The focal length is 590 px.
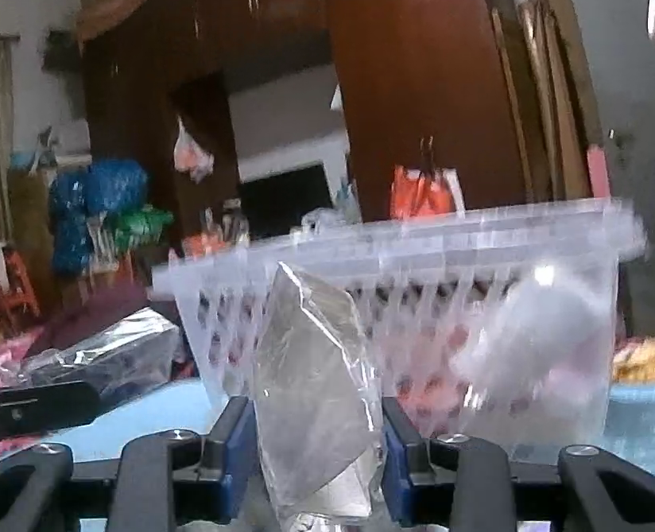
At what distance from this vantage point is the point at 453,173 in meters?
2.48

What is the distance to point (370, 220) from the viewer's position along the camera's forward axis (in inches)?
108.19

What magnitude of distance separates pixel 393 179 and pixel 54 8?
121.67 inches

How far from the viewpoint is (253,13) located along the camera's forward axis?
9.524 feet

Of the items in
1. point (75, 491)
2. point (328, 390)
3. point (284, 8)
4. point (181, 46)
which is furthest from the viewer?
point (181, 46)

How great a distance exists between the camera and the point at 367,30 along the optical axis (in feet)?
8.49

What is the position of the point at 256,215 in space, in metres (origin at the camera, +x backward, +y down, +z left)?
(-3.412, -0.290, 0.411)

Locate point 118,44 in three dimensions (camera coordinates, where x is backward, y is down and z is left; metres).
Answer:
(-3.486, -1.432, 1.343)

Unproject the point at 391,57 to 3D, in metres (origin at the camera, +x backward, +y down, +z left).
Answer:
(-2.551, -0.937, -0.291)

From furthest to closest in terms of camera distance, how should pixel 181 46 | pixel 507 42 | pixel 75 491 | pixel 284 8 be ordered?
pixel 181 46 → pixel 284 8 → pixel 507 42 → pixel 75 491

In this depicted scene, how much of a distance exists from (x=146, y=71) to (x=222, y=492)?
144.84 inches

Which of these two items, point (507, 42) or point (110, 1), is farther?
point (110, 1)

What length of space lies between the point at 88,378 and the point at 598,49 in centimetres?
269.4

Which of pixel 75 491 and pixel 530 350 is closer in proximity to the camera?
pixel 75 491

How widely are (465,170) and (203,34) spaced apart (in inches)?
66.32

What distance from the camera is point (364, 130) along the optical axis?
8.832 ft

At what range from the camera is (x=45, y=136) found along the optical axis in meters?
3.67

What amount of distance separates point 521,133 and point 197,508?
247.2 cm

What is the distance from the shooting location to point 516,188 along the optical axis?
7.726 ft

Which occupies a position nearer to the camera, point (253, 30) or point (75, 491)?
point (75, 491)

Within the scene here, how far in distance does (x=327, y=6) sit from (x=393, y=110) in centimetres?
62.6

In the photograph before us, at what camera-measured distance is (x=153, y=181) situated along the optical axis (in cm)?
351.0

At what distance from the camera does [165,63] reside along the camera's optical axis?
3293mm
